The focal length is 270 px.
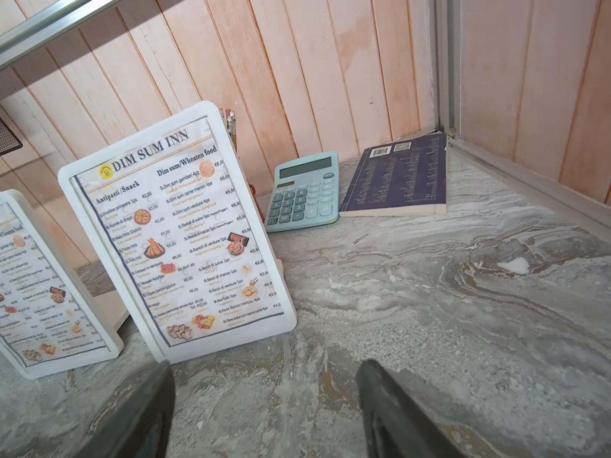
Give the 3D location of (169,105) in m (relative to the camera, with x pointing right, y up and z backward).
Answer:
(-0.263, 0.221, -0.482)

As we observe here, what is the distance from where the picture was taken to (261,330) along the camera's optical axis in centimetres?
29.2

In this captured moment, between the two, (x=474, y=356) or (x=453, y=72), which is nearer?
(x=474, y=356)

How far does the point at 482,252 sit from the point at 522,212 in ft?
0.234

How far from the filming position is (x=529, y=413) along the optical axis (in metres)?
0.196

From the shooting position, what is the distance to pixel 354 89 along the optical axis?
0.514 m

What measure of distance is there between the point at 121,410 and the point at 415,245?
12.42 inches

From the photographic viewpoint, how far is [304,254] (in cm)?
37.7

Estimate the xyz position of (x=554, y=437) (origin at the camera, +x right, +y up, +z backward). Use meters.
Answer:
(0.146, -0.116, -0.186)

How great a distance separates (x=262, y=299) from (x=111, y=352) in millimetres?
223

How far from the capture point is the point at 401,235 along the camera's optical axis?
1.145ft

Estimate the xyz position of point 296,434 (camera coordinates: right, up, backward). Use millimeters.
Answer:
(-9, -151, -216)

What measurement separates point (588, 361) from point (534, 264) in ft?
0.274

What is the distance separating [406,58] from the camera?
0.498 m

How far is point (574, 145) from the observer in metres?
0.366

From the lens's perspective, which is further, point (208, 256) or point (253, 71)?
point (253, 71)

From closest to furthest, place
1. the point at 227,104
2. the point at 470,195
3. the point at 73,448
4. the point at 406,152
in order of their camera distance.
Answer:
the point at 73,448 < the point at 470,195 < the point at 406,152 < the point at 227,104

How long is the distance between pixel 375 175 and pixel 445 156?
9.6 centimetres

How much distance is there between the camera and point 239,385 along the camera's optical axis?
0.261m

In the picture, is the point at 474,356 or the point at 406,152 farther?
the point at 406,152

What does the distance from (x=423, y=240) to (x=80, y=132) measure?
0.626 meters

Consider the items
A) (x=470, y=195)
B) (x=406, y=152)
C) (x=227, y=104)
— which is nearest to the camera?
(x=470, y=195)

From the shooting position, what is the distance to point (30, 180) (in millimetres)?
495
